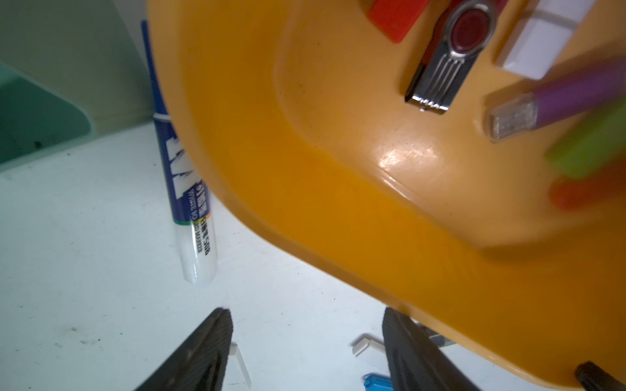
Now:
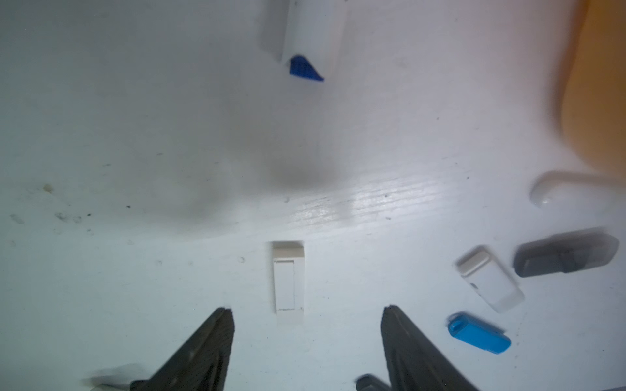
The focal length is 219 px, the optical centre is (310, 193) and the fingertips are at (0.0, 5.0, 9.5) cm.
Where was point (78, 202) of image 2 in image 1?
[92, 334]
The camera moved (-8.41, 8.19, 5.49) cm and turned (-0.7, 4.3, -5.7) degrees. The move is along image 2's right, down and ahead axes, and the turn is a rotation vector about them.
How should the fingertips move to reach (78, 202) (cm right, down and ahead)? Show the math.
Same point in image 1: (92, 334)
Lens distortion: small, but non-square pixels can throw off triangulation
Depth by eye ≈ 10.8 cm
Right of the camera = (x − centre x) × depth ÷ focal length = (78 − 310) × 10.8 ÷ 219 = -11.4 cm
Down from the camera = (y − centre y) × depth ÷ focal length = (202 − 193) × 10.8 ÷ 219 = 0.4 cm
Offset = (right, down, depth) − fingertips = (-11.4, 0.4, 10.8) − (0.0, 5.0, 9.5) = (-11.4, -4.6, 1.3) cm
If I closed now, would that point be between the fingertips? no
